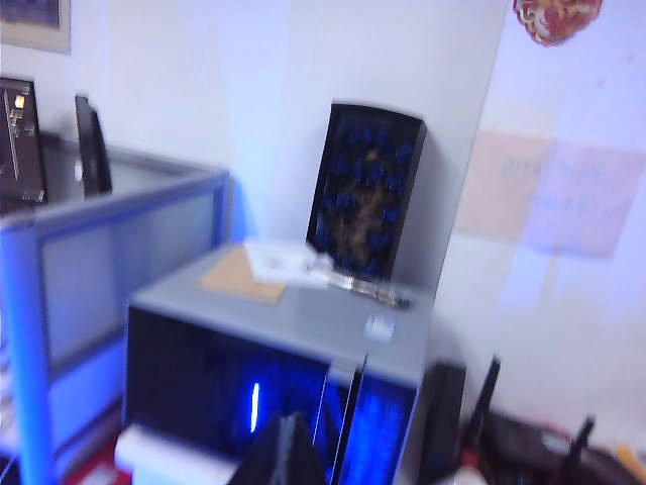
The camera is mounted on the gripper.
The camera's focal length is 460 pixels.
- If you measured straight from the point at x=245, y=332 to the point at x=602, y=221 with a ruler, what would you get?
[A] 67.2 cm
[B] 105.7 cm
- [A] 67.2 cm
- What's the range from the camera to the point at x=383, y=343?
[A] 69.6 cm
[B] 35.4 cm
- [A] 69.6 cm
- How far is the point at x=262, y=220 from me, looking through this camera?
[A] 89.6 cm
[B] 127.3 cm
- [B] 127.3 cm
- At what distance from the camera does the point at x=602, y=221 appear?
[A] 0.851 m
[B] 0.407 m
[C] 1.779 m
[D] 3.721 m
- [A] 0.851 m
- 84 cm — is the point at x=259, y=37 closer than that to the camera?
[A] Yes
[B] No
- [B] No
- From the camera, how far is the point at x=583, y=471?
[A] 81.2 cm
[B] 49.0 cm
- [A] 81.2 cm
